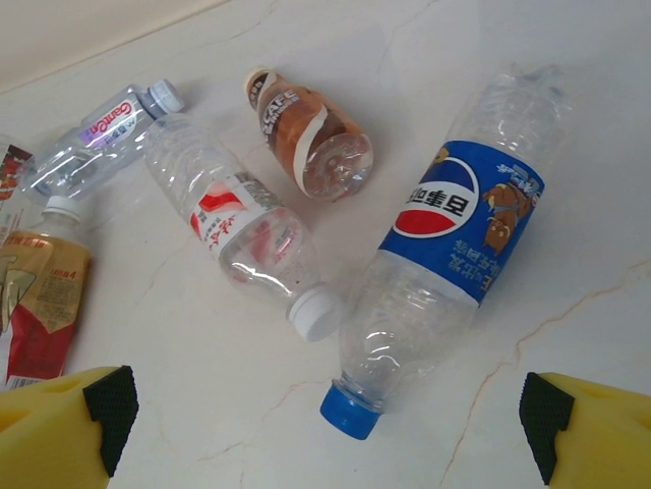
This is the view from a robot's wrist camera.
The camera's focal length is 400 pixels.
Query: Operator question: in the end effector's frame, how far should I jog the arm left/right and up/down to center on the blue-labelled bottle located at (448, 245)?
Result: 6.1 cm to the right, 2.0 cm down
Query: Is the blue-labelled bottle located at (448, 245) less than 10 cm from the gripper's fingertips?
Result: nope
